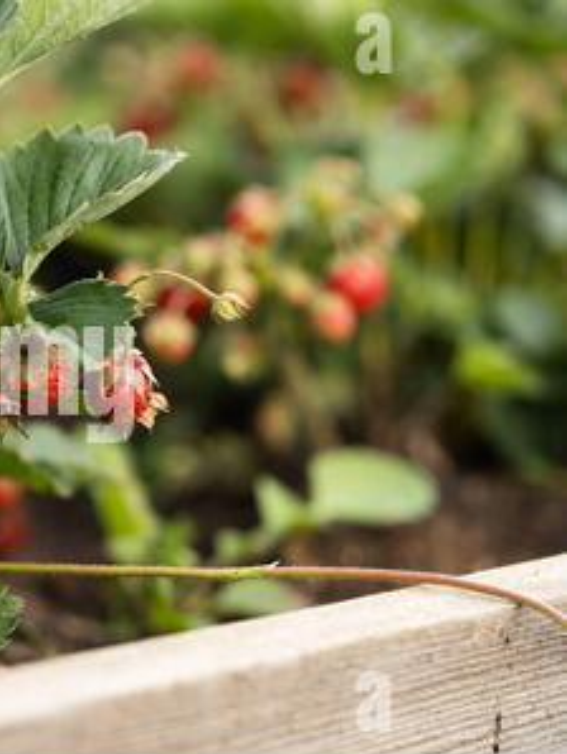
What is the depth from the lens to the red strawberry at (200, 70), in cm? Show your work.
Opposite edges: (196, 42), (196, 91)
Real span across the view ≈ 2.0 cm
Apparent span = 91 − 42 = 49 px
Focal length ≈ 3150 px
Distance from the camera = focal length × real span ÷ apparent span = 3150 × 2.0 ÷ 49 = 128.6 cm
